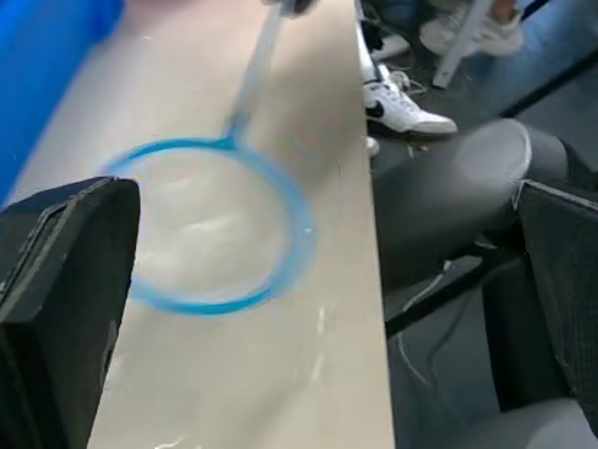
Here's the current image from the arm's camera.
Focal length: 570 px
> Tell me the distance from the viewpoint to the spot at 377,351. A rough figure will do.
237 millimeters
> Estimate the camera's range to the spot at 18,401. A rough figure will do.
60 millimeters
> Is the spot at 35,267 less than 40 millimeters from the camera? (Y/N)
N
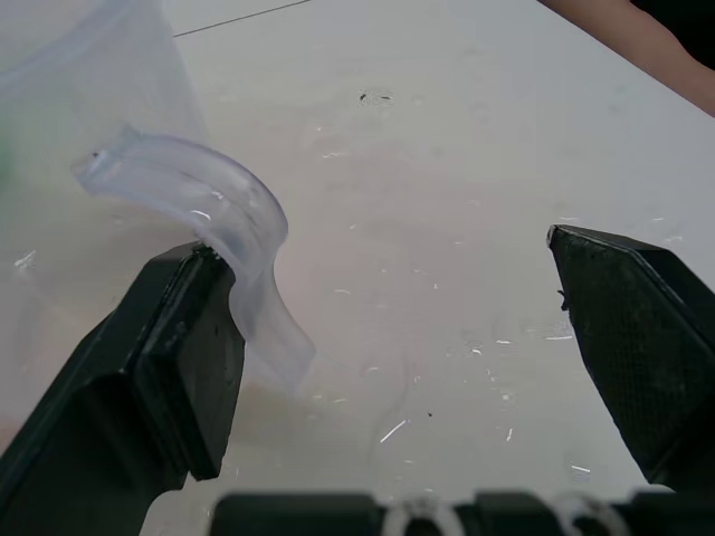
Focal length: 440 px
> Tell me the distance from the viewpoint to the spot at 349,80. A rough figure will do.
254 millimeters
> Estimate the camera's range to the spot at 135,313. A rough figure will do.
62 millimeters
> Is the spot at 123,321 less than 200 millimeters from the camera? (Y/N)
Y
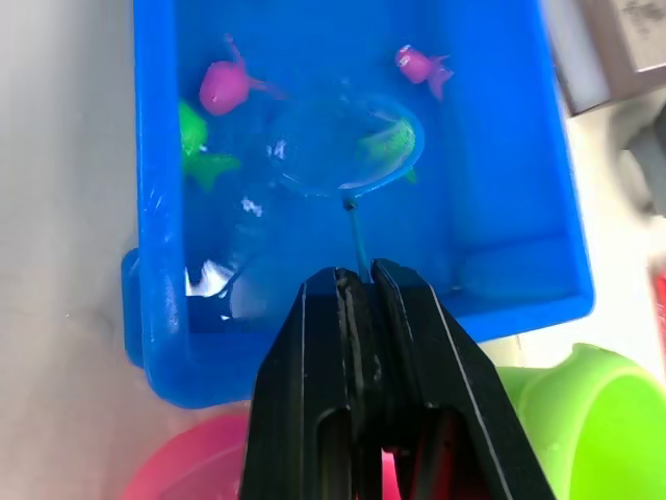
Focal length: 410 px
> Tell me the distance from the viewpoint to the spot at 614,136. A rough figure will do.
353 millimeters
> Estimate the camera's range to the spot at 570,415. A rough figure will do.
145 millimeters
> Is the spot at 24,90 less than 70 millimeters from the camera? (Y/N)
N
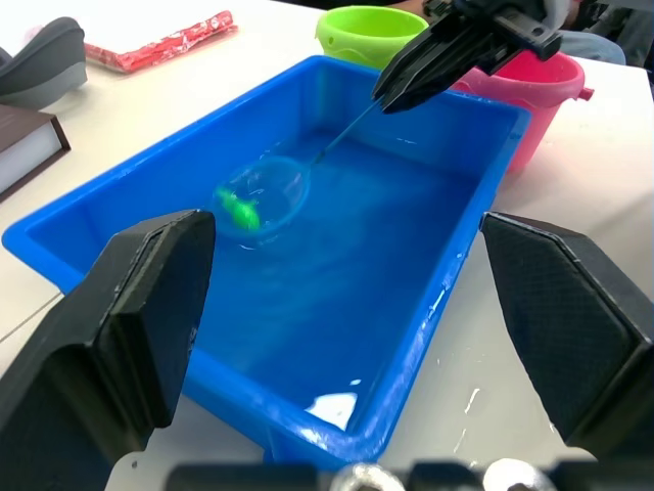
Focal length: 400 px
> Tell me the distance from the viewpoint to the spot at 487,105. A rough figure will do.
281 millimeters
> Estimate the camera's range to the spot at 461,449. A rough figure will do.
187 millimeters
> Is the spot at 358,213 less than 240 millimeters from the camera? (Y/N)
N
